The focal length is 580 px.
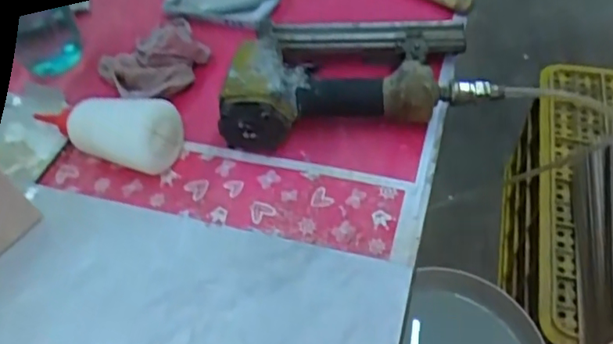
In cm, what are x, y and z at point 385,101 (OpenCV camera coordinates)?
(7.1, -6.4, 52.3)

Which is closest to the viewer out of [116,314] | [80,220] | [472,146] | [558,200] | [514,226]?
[116,314]

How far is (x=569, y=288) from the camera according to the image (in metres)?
0.845

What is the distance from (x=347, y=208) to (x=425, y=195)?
0.226 feet

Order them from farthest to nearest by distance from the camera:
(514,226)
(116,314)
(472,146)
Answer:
1. (472,146)
2. (514,226)
3. (116,314)

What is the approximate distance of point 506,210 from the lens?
122.4 cm

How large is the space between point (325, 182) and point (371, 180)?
4.1cm

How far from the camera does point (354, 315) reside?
418mm

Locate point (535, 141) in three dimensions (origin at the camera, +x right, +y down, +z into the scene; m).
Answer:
(0.452, -0.060, 1.138)

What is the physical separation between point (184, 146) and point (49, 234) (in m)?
0.141

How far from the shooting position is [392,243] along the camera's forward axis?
0.467 meters

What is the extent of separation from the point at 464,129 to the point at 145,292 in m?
0.927

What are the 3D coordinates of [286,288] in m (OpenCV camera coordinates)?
(-0.015, 0.088, 0.436)

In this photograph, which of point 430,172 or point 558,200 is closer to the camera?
point 430,172

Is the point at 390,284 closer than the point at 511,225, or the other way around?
the point at 390,284

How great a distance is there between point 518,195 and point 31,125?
89.1 cm

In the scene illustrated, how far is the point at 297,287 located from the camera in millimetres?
435

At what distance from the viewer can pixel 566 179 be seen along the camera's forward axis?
977mm

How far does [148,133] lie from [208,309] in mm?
164

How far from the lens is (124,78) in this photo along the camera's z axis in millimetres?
600

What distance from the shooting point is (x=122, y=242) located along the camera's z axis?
18.57 inches

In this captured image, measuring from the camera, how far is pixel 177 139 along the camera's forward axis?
1.748 ft

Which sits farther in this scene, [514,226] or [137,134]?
[514,226]
